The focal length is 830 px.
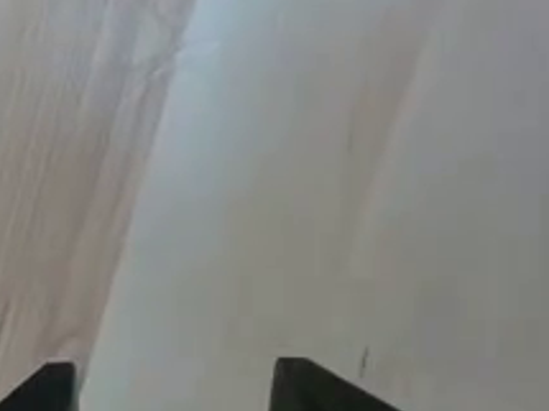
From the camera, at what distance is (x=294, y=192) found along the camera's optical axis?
16.7 centimetres

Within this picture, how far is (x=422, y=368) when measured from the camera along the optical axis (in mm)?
169

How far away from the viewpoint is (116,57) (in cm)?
16.7

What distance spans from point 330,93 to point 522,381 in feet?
0.21

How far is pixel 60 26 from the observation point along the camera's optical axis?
6.59 inches

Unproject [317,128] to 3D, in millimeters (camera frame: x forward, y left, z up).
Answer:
(166, -7, 15)

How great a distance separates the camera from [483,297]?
0.547ft

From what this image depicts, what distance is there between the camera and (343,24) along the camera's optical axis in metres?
0.16

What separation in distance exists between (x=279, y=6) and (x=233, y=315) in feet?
0.20

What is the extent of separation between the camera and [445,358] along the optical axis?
16.8 cm

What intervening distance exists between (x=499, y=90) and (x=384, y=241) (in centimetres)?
3.4

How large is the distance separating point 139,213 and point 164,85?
26 mm

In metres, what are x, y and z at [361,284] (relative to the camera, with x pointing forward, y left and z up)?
(0.168, -0.016, -0.016)

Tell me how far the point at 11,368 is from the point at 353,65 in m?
0.10

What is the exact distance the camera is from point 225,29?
0.17 meters

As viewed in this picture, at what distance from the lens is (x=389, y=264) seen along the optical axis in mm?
167

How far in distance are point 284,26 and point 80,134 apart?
46mm

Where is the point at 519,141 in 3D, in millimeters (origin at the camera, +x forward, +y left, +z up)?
(164, -43, 11)
